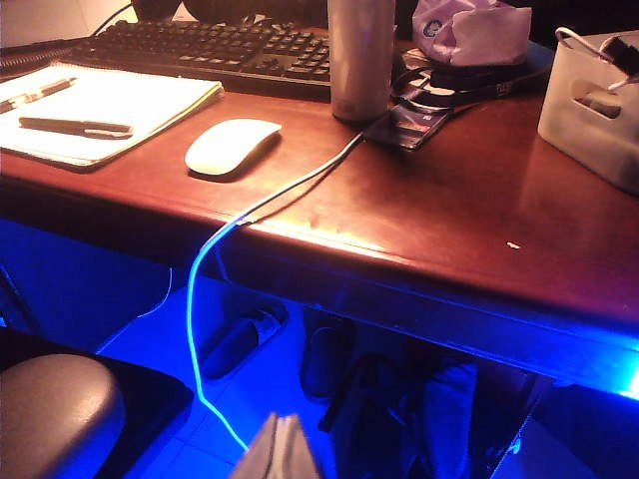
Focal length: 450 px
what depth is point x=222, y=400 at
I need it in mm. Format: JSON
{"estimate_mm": 1129}

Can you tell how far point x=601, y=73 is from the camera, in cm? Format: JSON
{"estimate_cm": 35.9}

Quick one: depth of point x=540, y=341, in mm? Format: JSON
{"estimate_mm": 282}

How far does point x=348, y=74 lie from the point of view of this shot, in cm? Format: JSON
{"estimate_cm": 46.7}

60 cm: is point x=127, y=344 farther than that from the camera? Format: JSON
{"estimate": true}

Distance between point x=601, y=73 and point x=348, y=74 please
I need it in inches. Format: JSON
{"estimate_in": 8.9}

